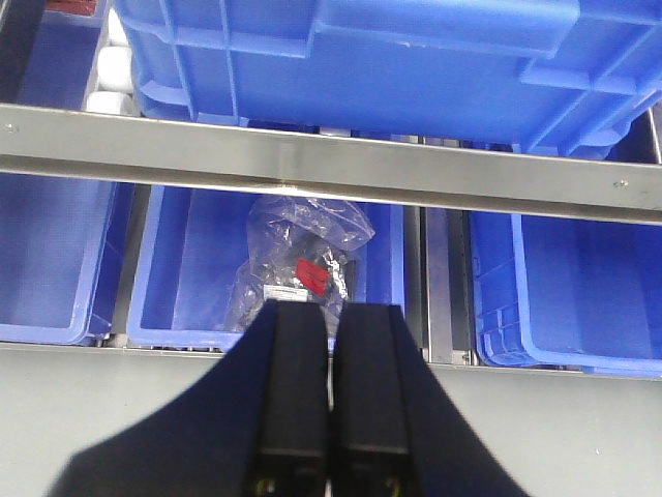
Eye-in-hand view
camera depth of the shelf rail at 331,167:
337 mm
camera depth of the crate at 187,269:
850 mm
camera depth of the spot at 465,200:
385 mm
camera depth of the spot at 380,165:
330 mm
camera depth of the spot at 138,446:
66 mm
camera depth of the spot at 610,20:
227 mm
